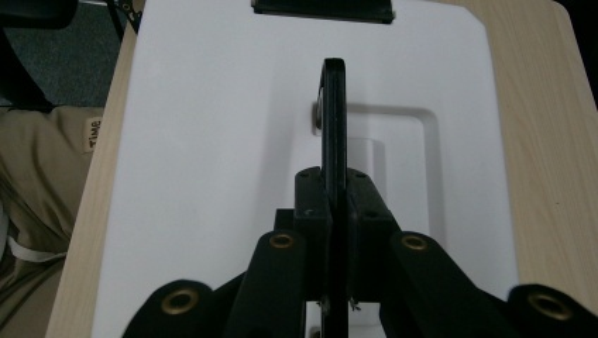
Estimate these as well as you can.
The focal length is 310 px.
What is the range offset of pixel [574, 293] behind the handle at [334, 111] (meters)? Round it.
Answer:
around 0.22 m
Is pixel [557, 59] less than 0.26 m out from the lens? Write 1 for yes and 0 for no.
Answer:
0
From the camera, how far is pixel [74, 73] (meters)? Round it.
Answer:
around 1.08 m
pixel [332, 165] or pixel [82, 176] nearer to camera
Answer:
pixel [332, 165]
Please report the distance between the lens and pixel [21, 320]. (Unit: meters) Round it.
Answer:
around 0.35 m
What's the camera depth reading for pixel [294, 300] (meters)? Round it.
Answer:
around 0.06 m
